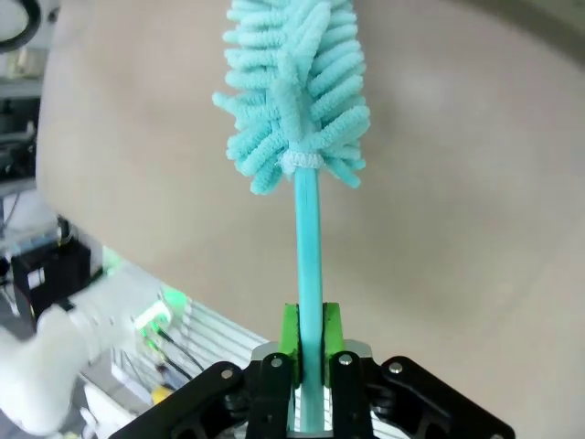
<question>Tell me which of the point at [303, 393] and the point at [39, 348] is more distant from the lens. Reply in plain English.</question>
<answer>I think the point at [39, 348].</answer>
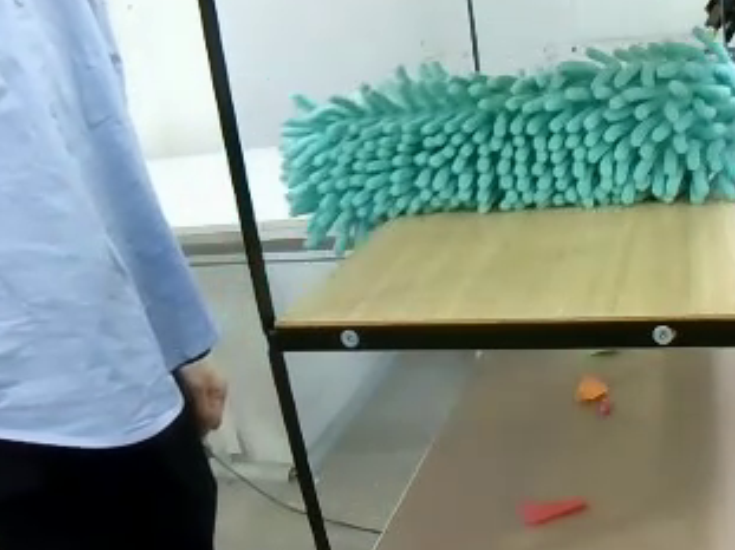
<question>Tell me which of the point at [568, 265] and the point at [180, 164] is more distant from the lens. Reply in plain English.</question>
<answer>I think the point at [180, 164].</answer>
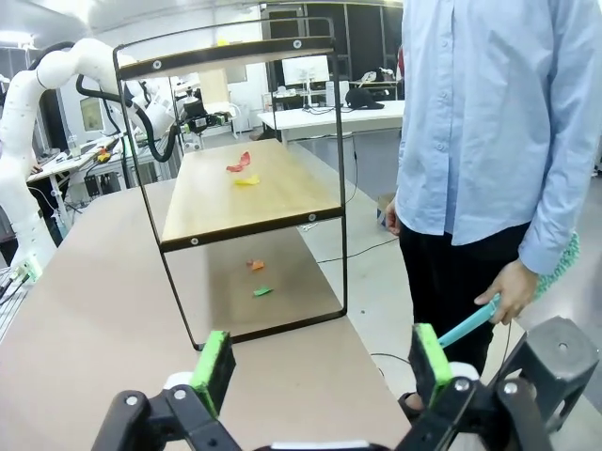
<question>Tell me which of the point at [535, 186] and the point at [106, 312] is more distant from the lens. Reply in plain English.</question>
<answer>I think the point at [106, 312].</answer>
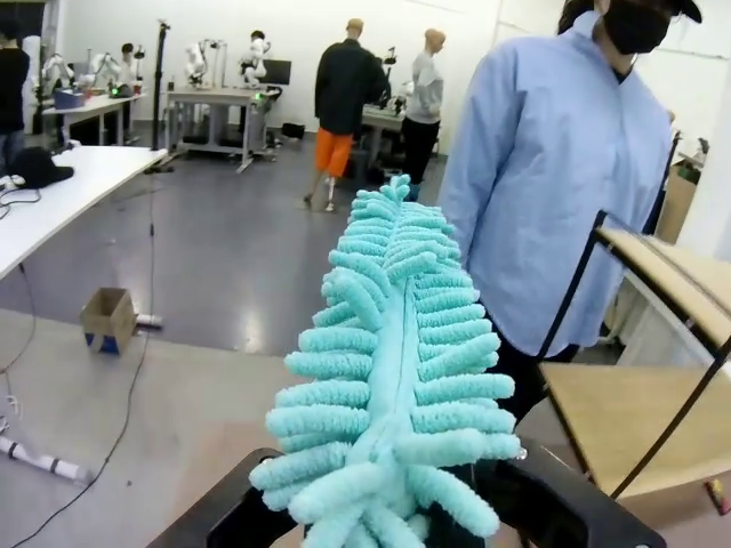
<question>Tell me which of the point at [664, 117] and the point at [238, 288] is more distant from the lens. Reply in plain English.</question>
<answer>I think the point at [238, 288].</answer>
